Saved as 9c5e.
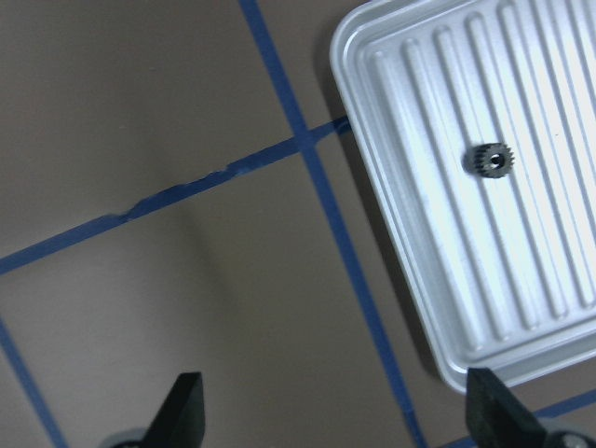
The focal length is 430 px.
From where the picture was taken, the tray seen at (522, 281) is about 28.6 cm away.
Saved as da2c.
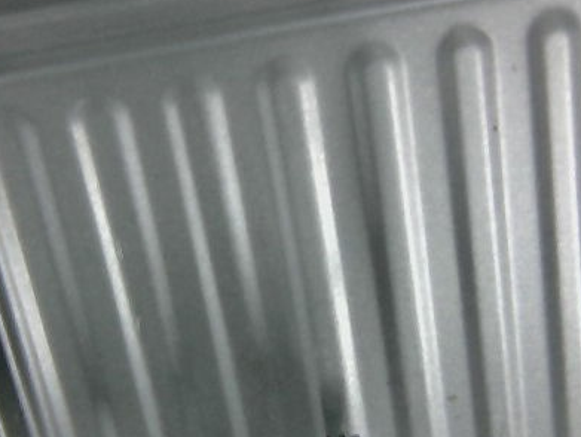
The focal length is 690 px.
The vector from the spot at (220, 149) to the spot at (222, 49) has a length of 2.1 cm.
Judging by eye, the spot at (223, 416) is 16.7 cm from the camera.
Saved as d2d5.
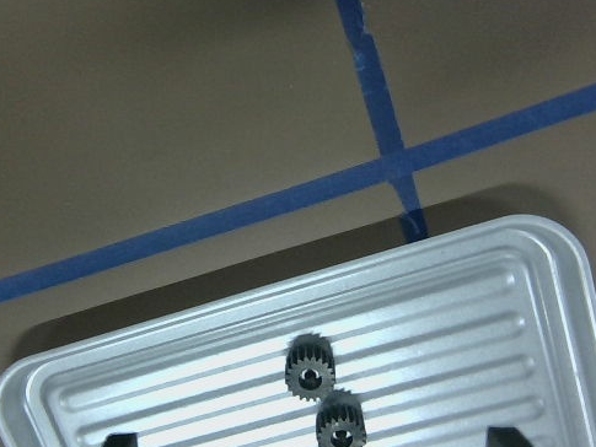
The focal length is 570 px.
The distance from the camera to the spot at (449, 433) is 25.5 cm.
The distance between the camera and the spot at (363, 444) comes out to 24.4 cm.
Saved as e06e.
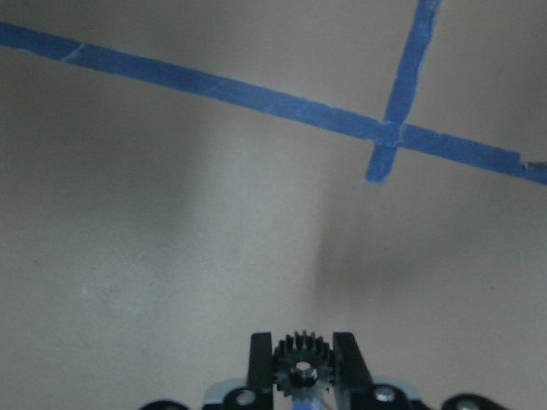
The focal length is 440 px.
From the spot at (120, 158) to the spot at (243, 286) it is 8.1 cm.
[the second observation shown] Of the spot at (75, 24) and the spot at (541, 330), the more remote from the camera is the spot at (541, 330).
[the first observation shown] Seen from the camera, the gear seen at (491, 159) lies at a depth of 26.1 cm.
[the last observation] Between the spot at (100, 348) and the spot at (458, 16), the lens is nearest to the spot at (458, 16).
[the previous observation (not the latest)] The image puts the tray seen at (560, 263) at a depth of 23.6 cm.
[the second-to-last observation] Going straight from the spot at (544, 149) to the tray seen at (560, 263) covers 4.6 cm.
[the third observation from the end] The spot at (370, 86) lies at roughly 15.3 cm from the camera.
